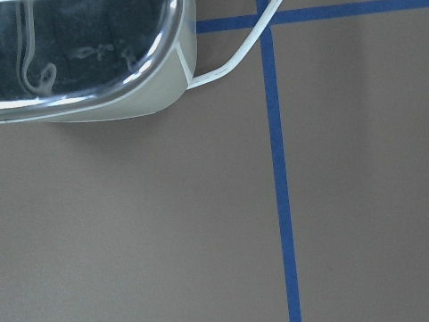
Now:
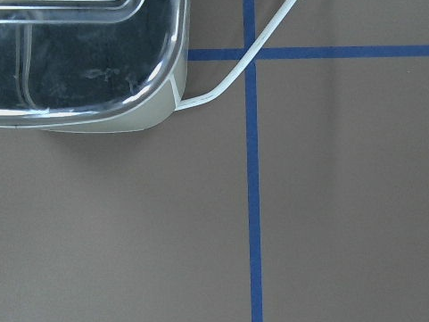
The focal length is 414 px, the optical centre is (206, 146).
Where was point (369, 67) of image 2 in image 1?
[398, 21]
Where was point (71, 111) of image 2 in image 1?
[64, 99]
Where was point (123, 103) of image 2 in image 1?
[123, 83]
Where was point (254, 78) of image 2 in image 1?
[271, 46]
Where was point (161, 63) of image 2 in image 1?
[162, 34]
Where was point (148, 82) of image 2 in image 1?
[148, 57]
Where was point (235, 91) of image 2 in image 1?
[252, 62]
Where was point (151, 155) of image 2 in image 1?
[166, 139]
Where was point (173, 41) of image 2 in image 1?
[173, 7]
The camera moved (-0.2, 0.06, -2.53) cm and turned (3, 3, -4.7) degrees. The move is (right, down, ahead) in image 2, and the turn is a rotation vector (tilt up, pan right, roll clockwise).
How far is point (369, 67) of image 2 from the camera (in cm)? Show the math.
Same point in image 1: (398, 21)
Lens distortion: small
Without the rotation = (398, 21) rotated by (-3, -3, 4.7) degrees = (378, 61)
Shift in x = 378 − 369 = 9 px, too small to triangulate
Depth ≈ 36.9 cm
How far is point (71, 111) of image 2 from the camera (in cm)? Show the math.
Same point in image 1: (64, 99)
Lens distortion: small
Without the rotation = (64, 99) rotated by (-3, -3, 4.7) degrees = (44, 108)
Shift in x = 44 − 71 = -27 px
Pixels from centre = 44 − 206 = -162 px
Depth = (focal length × move right − pixels from centre × move ahead) / shift = (414 × (-0.2) − (-162) × (-2.53)) / (-27) = (-82.8 − 409.86) / (-27) = -492.66 / (-27) = 18.2 cm
